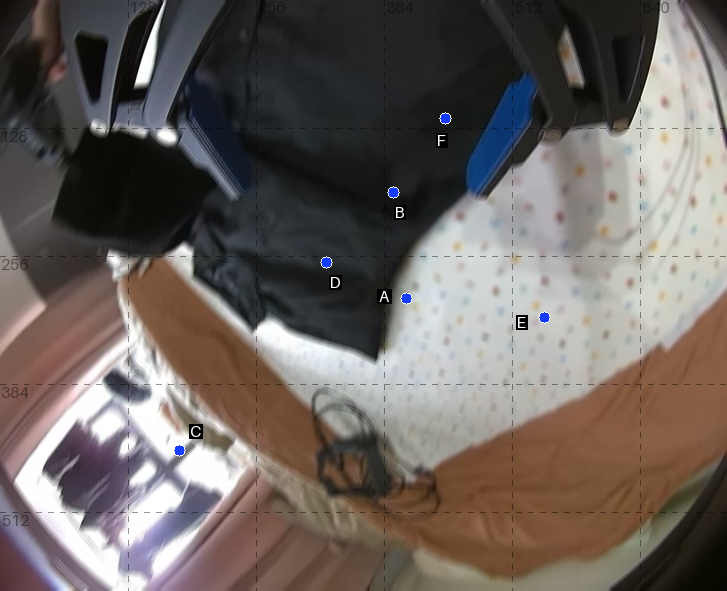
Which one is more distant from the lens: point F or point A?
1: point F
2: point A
2: point A
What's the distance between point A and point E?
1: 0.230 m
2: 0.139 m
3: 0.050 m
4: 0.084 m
2: 0.139 m
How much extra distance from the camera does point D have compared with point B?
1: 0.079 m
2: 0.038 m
1: 0.079 m
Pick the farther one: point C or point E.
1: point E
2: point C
2: point C
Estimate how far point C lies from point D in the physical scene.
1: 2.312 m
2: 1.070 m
1: 2.312 m
